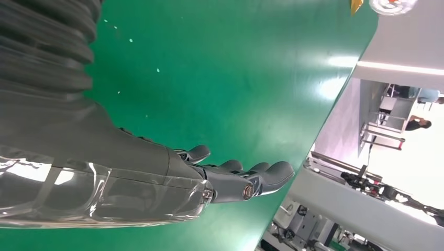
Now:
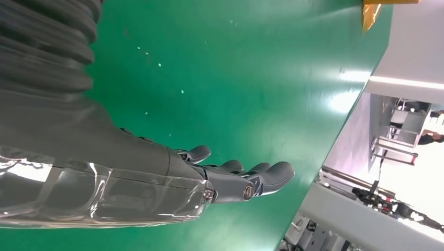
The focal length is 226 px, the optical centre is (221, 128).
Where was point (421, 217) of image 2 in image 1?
[405, 198]
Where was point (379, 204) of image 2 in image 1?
[367, 187]
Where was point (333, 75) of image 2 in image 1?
[320, 60]
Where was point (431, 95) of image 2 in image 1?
[417, 81]
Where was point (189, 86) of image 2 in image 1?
[170, 70]
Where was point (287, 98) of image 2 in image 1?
[274, 82]
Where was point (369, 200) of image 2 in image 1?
[357, 184]
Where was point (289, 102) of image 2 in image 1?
[275, 87]
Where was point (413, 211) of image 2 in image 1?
[398, 193]
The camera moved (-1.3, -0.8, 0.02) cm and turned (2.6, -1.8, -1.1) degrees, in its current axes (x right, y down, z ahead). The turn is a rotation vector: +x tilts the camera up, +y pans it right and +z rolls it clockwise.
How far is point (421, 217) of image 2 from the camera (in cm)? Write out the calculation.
Same point in image 1: (405, 198)
Lens distortion: small
With the camera's turn undone = (405, 198) rotated by (-2.6, 1.8, 1.1) degrees = (419, 215)
Shift in x = 419 - 421 = -2 px, too small to triangulate
Depth by eye: about 133.9 cm
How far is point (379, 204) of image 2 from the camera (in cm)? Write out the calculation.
Same point in image 1: (367, 187)
Lens distortion: small
With the camera's turn undone = (367, 187) rotated by (-2.6, 1.8, 1.1) degrees = (378, 202)
Shift in y = 202 - 204 = -2 px, too small to triangulate
Depth by eye: about 155.9 cm
